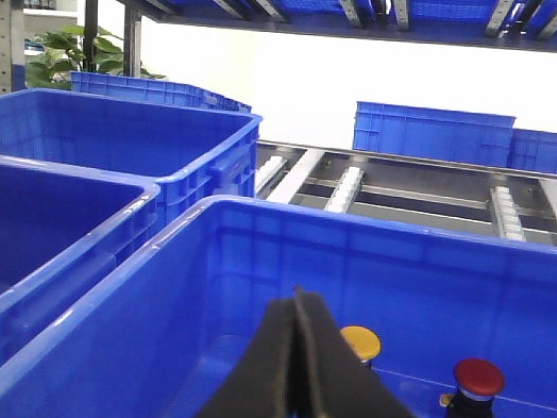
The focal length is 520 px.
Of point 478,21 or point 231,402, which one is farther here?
point 478,21

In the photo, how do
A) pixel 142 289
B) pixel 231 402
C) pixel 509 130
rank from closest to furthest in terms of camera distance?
pixel 231 402 < pixel 142 289 < pixel 509 130

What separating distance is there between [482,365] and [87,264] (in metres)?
0.319

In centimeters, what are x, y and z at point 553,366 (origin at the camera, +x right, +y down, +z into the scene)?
(23.7, 13.6, 45.2)

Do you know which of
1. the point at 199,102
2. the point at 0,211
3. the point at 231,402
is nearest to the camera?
the point at 231,402

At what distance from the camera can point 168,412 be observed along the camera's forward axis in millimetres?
454

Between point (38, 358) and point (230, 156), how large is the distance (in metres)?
0.406

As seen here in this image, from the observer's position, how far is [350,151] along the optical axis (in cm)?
110.8

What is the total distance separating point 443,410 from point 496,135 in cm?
89.9

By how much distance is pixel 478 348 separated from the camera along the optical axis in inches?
18.39

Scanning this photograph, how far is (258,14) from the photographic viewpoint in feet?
6.027

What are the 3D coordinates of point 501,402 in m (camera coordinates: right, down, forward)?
(0.201, 0.174, 0.474)

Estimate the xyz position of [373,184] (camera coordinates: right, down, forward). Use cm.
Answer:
(20.3, -5.2, 110.4)

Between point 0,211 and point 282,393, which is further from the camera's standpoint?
point 0,211

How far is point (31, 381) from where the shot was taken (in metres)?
0.284

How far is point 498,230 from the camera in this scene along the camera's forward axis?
870mm

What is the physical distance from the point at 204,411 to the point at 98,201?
48.1cm

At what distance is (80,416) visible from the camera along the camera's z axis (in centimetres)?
33.1

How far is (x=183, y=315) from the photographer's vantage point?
0.459 metres

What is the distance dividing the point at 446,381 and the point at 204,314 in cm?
23.6

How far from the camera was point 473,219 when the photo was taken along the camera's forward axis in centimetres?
104.2

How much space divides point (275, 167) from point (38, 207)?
0.587 m
